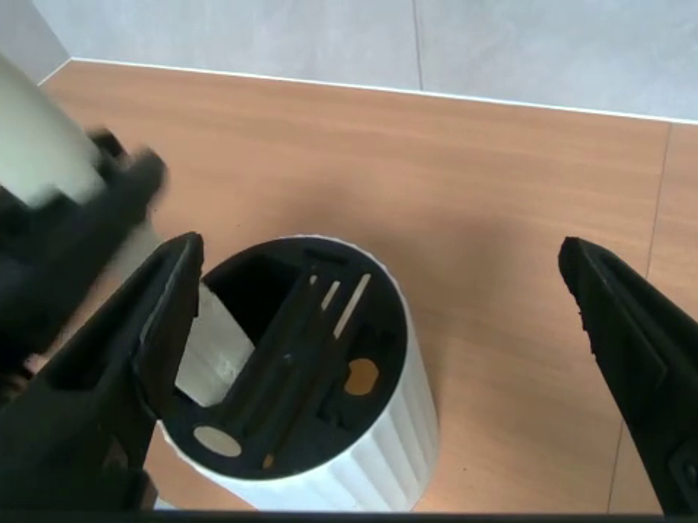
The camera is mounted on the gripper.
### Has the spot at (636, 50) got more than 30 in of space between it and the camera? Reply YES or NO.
NO

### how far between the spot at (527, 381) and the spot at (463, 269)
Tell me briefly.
Around 5 in, point to point.

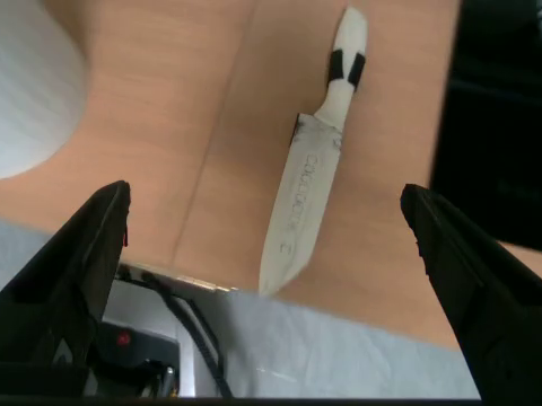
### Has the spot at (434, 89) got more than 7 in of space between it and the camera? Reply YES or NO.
YES

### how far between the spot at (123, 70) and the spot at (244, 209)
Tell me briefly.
Around 7 in, point to point.

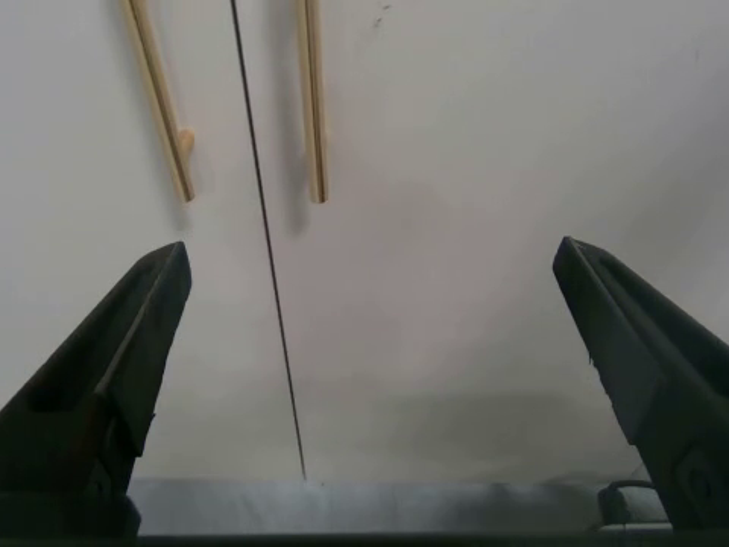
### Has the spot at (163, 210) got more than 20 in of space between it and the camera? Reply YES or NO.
NO

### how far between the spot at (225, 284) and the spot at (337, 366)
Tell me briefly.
Around 5 in, point to point.

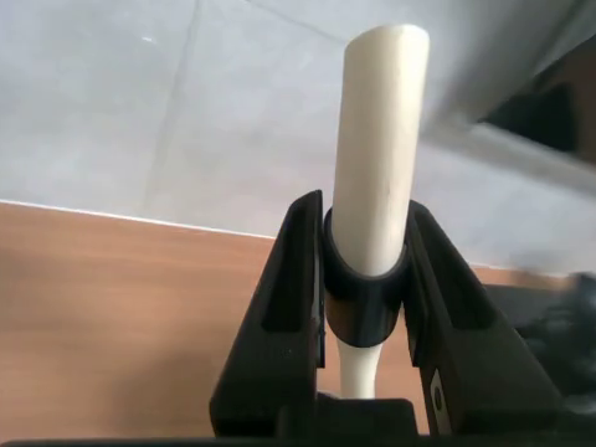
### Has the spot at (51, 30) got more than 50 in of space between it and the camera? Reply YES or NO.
NO

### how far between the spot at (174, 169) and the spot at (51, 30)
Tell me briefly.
Around 10 in, point to point.

